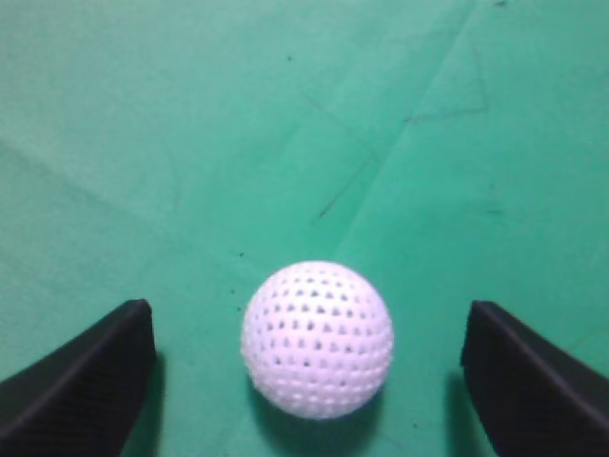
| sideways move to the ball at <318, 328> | right 1 mm |
